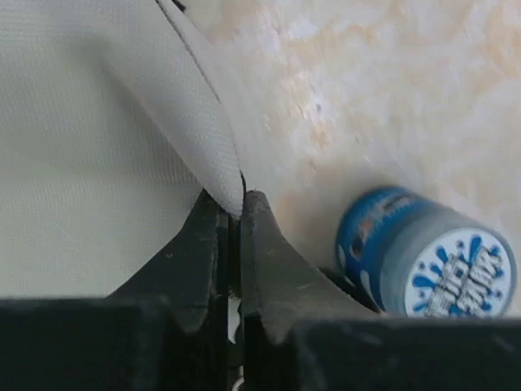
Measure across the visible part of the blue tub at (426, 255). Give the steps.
Actual span ≈ 9.1 cm
Opposite edges: (340, 224), (509, 303)
Span in pixels = √((509 − 340)² + (303 − 224)²) = 187 px
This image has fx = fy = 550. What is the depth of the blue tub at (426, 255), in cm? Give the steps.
Depth = focal length × actual span ÷ span in pixels = 550 × 9.1 ÷ 187 = 26.8 cm
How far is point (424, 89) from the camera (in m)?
0.32
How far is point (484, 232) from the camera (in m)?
0.26
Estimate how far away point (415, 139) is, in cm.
31.8
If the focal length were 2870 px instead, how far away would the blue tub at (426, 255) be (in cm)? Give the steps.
Depth = focal length × actual span ÷ span in pixels = 2870 × 9.1 ÷ 187 = 139.7 cm
